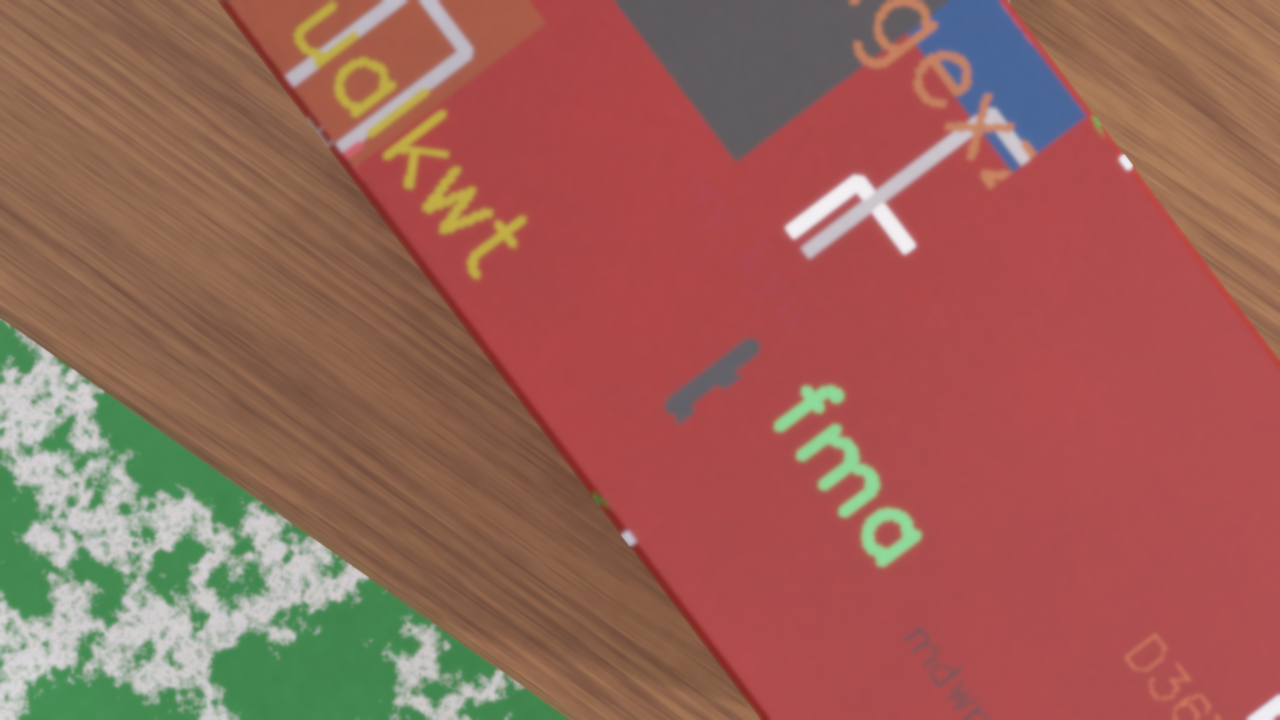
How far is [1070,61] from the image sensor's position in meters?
0.376

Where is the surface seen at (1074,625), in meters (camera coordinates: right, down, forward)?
(0.041, 0.025, 0.172)

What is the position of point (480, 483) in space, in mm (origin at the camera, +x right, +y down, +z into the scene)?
(-33, 25, 377)

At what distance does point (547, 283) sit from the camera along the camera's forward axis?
6.77 inches

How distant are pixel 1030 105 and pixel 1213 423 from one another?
3.5 centimetres

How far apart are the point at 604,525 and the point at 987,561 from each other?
0.686 feet

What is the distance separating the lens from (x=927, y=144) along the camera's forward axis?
0.172 m

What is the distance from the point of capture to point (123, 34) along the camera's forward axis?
0.377m

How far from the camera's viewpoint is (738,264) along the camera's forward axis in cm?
17.2

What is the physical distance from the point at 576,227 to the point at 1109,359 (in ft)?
0.170

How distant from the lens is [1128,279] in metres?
0.172

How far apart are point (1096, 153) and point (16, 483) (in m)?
0.929

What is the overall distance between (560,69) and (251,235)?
21.7 centimetres

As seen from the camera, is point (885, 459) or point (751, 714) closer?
point (885, 459)

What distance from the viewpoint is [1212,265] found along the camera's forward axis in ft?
1.235

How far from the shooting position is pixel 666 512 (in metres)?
0.172

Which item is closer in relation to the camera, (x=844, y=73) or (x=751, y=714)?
(x=844, y=73)

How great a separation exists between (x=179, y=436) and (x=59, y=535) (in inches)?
26.71

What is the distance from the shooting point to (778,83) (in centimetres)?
17.2

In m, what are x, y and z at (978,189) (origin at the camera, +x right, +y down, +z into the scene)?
(0.032, -0.016, 0.172)
